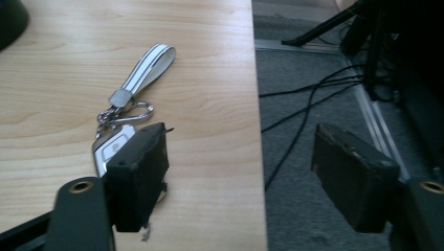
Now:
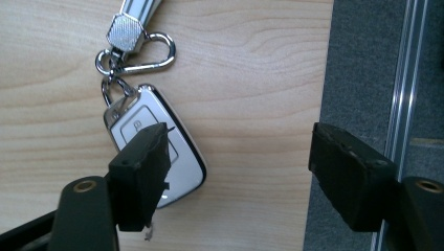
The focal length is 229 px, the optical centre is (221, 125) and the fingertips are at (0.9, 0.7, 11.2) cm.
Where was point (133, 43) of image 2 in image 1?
[125, 102]
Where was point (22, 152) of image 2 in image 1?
[19, 180]
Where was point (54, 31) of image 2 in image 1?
[77, 105]
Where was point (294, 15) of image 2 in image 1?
[232, 91]
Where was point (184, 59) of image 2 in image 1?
[158, 116]
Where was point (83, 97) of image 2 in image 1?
[82, 140]
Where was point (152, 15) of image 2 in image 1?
[140, 91]
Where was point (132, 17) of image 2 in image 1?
[126, 90]
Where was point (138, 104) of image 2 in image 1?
[120, 133]
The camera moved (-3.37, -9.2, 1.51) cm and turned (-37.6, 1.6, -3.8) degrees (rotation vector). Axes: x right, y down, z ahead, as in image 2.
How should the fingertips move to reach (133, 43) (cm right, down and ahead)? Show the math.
Match in image 1: (125, 102)
Lens distortion: small
With the camera's turn undone = (125, 102) rotated by (37.6, -1.6, 3.8) degrees = (87, -104)
Shift in y = -104 − 43 = -147 px
Pixels from centre = -104 − 125 = -229 px
Depth = (focal length × move down − pixels from centre × move ahead) / shift = (229 × (-9.2) − (-229) × 1.51) / (-147) = (-2106.8 − (-345.79)) / (-147) = -1761.01 / (-147) = 12.0 cm
Right of the camera = (x − centre x) × depth / focal length = (133 − 221) × 12.0 / 229 = -4.6 cm
Down from the camera = (y − centre y) × depth / focal length = (43 − 125) × 12.0 / 229 = -4.3 cm
From the fingertips = (right, down, depth) − fingertips = (-4.6, -4.3, 12.0) − (0.9, 0.7, 11.2) = (-5.5, -5.0, 0.8) cm
Would the fingertips close on that exact spot? no
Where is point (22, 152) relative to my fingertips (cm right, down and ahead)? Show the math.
Match in image 1: (19, 180)
Lens distortion: small
With the camera's turn undone = (19, 180) rotated by (37.6, -1.6, 3.8) degrees = (-9, 6)
Shift in y = 6 − 152 = -146 px
Pixels from centre = 6 − 125 = -119 px
Depth = (focal length × move down − pixels from centre × move ahead) / shift = (229 × (-9.2) − (-119) × 1.51) / (-146) = (-2106.8 − (-179.69)) / (-146) = -1927.11 / (-146) = 13.2 cm
Right of the camera = (x − centre x) × depth / focal length = (22 − 221) × 13.2 / 229 = -11.5 cm
Down from the camera = (y − centre y) × depth / focal length = (152 − 125) × 13.2 / 229 = 1.6 cm
From the fingertips = (right, down, depth) − fingertips = (-11.5, 1.6, 13.2) − (0.9, 0.7, 11.2) = (-12.4, 0.9, 2.0) cm
Would the fingertips close on that exact spot? no
